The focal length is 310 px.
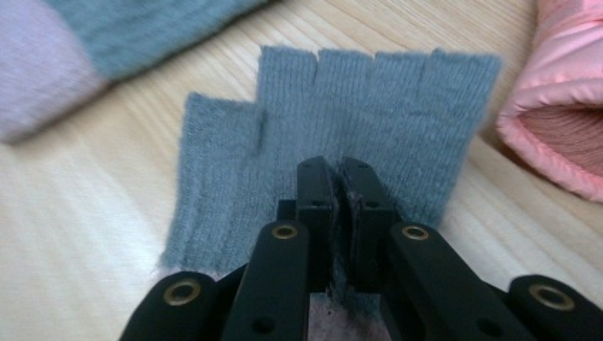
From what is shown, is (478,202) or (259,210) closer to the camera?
(259,210)

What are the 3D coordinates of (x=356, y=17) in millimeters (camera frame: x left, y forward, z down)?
(-28, 154, -76)

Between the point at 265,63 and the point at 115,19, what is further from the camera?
the point at 115,19

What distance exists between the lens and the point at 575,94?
90 millimetres

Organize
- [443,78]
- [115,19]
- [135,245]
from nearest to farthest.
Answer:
[443,78] → [135,245] → [115,19]

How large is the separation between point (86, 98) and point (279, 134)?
9.4 cm

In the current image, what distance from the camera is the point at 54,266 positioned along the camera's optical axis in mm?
112

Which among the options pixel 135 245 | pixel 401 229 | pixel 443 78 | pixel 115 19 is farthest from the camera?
pixel 115 19

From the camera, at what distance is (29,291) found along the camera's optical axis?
109mm

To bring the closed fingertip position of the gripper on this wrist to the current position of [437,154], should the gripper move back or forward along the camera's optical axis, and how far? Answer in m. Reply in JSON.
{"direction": "back", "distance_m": 0.020}

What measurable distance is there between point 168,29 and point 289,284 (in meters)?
0.133

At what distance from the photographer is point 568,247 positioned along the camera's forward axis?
111 mm

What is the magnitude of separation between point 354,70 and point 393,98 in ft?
0.060

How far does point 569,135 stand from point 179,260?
135mm

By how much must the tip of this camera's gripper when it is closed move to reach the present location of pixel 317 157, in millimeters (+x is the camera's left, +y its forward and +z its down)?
(3, -13, -11)

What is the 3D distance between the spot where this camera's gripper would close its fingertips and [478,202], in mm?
60

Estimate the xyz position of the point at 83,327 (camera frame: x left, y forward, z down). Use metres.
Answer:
(0.074, 0.104, 0.054)

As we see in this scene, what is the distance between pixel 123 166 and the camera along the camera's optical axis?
0.126 meters

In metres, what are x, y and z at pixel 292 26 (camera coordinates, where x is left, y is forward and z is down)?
(0.004, 0.152, -0.071)

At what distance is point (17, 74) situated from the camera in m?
0.121

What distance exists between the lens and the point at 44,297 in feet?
0.355

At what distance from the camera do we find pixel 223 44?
0.488 feet

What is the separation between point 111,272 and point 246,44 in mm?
113

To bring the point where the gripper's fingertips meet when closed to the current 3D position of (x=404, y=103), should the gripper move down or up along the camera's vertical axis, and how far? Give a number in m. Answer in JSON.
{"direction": "up", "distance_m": 0.028}

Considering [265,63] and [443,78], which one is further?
[265,63]

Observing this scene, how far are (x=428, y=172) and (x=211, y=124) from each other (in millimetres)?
69

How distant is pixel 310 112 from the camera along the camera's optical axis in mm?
105
